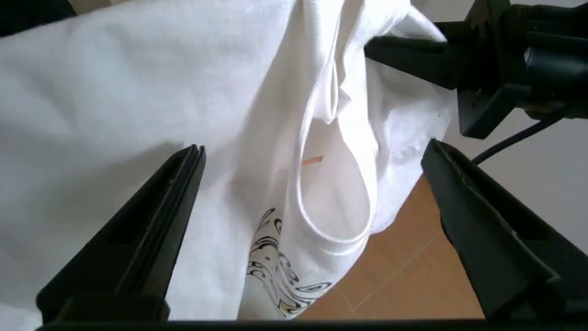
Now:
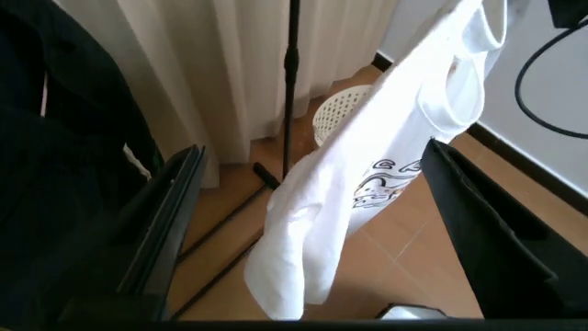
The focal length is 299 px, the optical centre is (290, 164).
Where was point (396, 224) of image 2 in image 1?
[361, 270]
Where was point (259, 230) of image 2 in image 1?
hidden
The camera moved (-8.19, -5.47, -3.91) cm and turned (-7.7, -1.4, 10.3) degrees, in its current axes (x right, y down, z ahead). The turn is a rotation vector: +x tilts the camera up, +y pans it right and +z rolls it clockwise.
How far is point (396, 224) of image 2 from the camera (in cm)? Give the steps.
In image 1: (361, 270)
Lens distortion: small
Without the rotation = (361, 270) rotated by (7.7, 1.4, -10.3) degrees = (380, 213)
Disparity in x = 380 − 396 = -16 px
Pixels from centre = 380 − 290 = 90 px
Depth = (focal length × move right − pixels from centre × move ahead) ÷ disparity = (299 × (-8.19) − 90 × (-3.91)) ÷ (-16) = (-2448.81 − (-351.9)) ÷ (-16) = -2096.91 ÷ (-16) = 131.1 cm
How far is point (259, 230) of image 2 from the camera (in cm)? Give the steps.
In image 1: hidden, so can't triangulate
Depth by eye ≈ 127.4 cm
